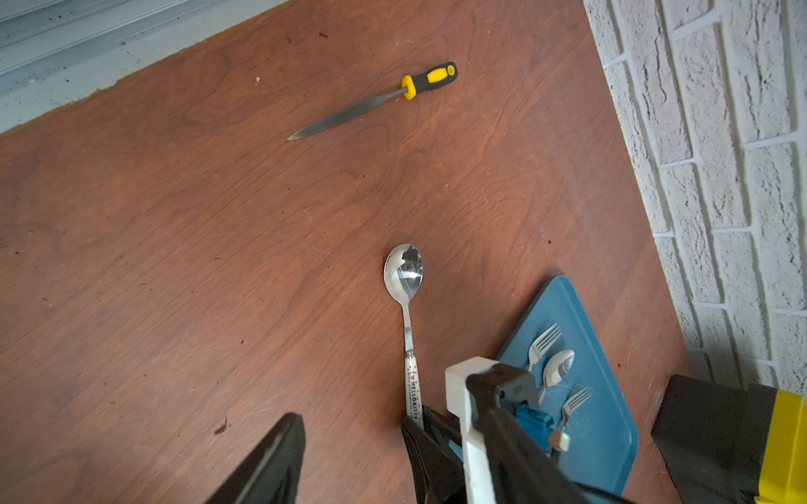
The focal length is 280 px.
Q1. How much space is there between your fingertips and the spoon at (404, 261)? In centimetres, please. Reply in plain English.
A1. Around 15.9 centimeters, I'd say.

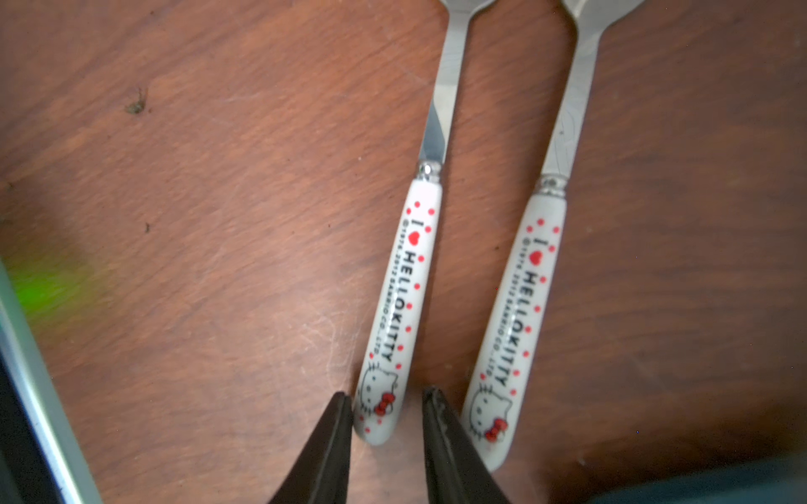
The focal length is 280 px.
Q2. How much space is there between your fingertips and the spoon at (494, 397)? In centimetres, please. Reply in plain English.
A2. Around 3.4 centimeters, I'd say.

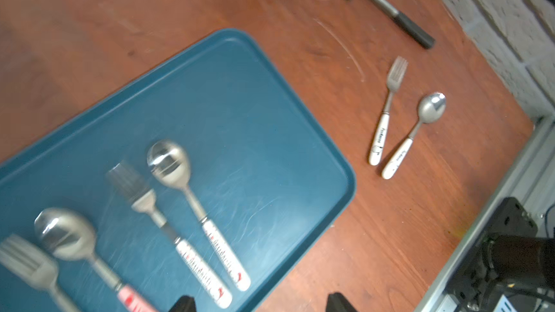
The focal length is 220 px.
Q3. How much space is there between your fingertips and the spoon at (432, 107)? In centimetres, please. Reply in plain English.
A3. Around 39.8 centimeters, I'd say.

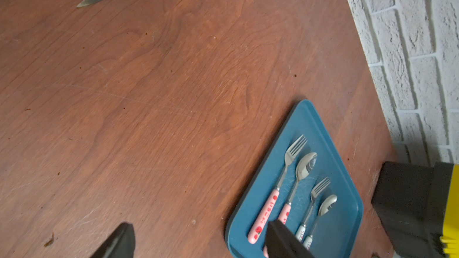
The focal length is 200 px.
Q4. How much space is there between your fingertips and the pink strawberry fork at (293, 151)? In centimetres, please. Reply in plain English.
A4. Around 29.6 centimeters, I'd say.

